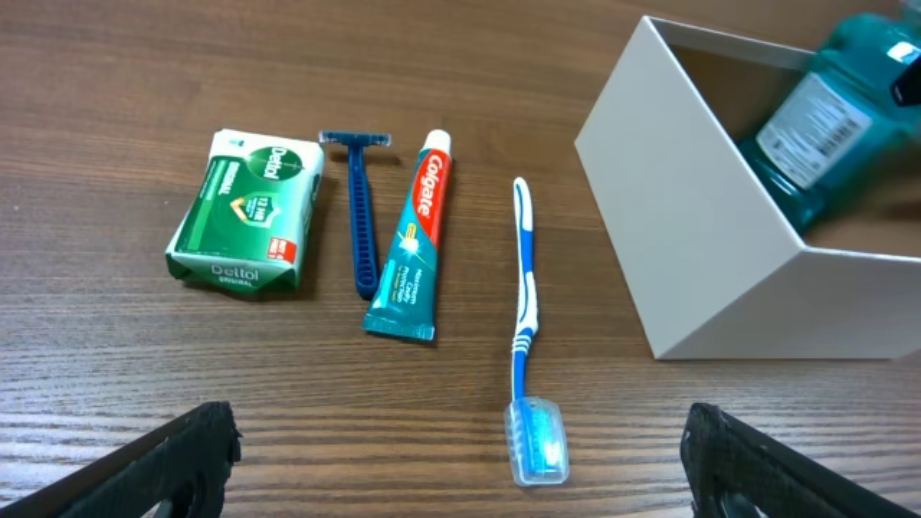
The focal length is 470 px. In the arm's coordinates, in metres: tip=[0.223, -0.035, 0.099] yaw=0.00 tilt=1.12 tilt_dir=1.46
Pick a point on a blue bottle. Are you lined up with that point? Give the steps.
Blue bottle: at (842, 124)
Going straight down, the gripper lands at: (390, 517)
Error right in the image ~ 0.253 m
Error up in the image ~ 0.216 m
Image right, in the arm's axes = (cos(yaw), sin(yaw)) = (cos(0.00), sin(0.00)) = (1.000, 0.000)
Image up, in the arm's axes = (-sin(yaw), cos(yaw)) = (0.000, 1.000)
Move = error right * image right + error up * image up = 0.253 * (1.000, 0.000) + 0.216 * (0.000, 1.000) = (0.253, 0.216) m
Target = tip + move = (0.223, -0.035) + (0.253, 0.216) = (0.476, 0.181) m
Distance to move = sqrt(0.253**2 + 0.216**2) = 0.333 m
Lined up (within 0.02 m)? 0.333 >= 0.02, so no
